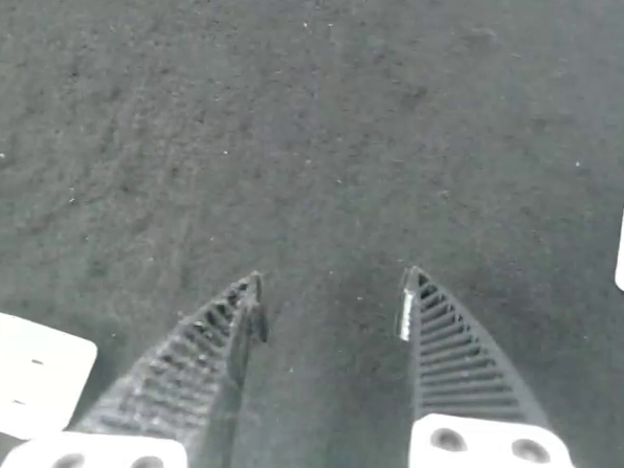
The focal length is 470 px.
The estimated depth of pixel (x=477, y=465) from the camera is 73 mm.
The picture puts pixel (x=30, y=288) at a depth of 168 mm.
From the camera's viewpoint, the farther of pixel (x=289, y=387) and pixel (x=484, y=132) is pixel (x=484, y=132).
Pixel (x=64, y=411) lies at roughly 150 mm from the camera.
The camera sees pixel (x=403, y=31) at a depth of 203 mm.
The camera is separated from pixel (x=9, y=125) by 186 mm.
